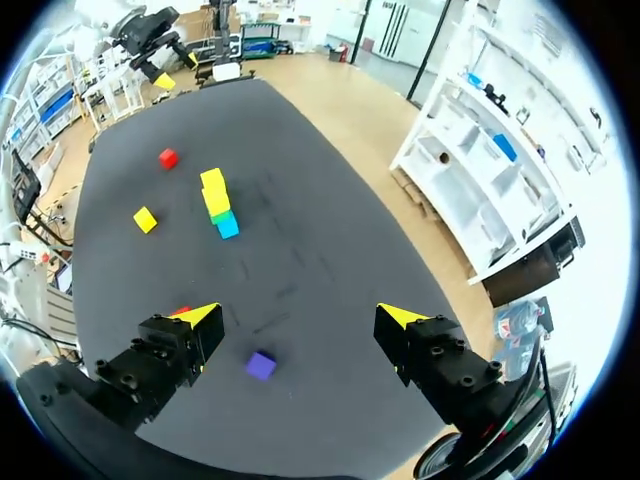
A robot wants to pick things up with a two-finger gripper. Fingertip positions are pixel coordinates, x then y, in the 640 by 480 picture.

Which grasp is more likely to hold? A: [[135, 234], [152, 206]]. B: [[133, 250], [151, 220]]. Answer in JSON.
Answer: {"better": "A", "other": "finger_hits_object"}

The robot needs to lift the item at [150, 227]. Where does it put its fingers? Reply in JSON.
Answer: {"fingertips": [[137, 234], [159, 213]]}

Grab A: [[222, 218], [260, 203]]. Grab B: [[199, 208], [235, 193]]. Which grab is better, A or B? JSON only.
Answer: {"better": "B", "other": "slips"}

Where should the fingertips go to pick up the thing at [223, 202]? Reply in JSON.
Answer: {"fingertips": [[200, 207], [234, 194]]}

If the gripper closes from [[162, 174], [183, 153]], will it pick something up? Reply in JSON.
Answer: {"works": true}

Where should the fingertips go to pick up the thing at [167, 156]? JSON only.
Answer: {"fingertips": [[157, 166], [183, 157]]}

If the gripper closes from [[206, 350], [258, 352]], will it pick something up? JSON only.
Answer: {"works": false, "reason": "finger_hits_object"}

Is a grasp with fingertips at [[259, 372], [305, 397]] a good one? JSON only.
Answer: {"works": false, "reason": "finger_hits_object"}

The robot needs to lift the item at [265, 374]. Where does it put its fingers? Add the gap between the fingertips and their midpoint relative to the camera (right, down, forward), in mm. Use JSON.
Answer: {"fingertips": [[245, 355], [278, 373]], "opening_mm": 51, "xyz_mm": [-62, 177, 241]}

